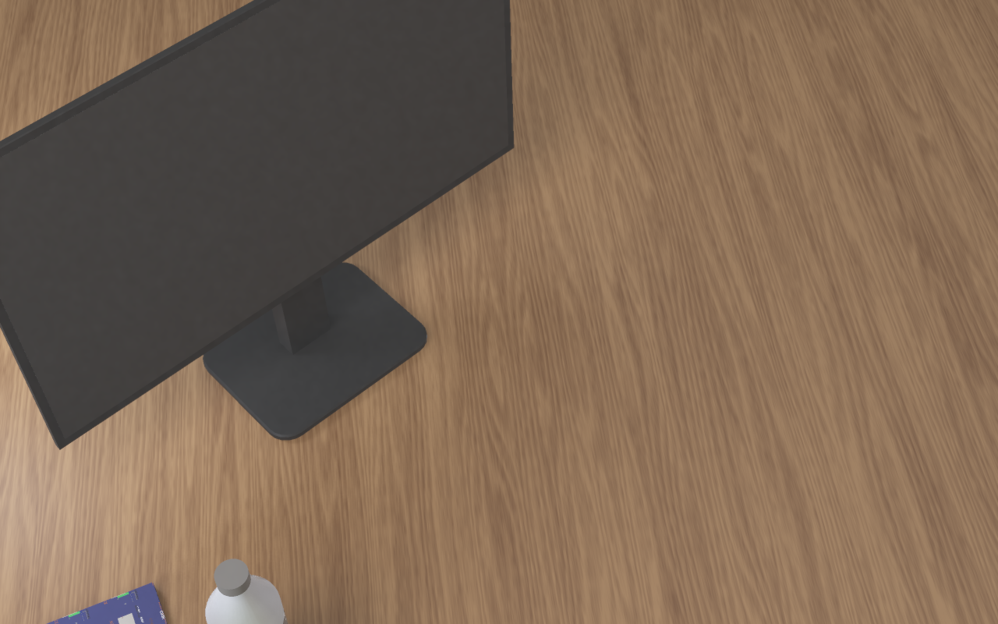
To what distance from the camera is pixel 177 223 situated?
1395 mm

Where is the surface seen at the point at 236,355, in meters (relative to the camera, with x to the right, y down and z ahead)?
(-0.300, 0.049, 1.673)

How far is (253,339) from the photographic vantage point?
1.687 m

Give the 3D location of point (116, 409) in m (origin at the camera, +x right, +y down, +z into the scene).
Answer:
(-0.390, 0.099, 1.494)

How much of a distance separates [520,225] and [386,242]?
166mm

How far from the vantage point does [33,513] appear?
1.560 m

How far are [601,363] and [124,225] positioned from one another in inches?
22.68

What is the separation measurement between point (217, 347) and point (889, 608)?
0.788 meters

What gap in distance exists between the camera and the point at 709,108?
6.302ft

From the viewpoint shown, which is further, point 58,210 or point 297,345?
point 297,345

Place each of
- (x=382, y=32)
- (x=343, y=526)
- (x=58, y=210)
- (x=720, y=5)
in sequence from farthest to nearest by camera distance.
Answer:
1. (x=720, y=5)
2. (x=343, y=526)
3. (x=382, y=32)
4. (x=58, y=210)

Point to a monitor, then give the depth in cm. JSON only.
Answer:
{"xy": [244, 205], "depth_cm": 144.7}

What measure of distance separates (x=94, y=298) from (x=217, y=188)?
0.156 meters

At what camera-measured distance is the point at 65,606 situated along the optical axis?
1.489 meters

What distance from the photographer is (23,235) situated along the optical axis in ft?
4.160

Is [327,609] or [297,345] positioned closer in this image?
[327,609]

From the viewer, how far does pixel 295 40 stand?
1362 mm

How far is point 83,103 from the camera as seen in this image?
4.035 ft
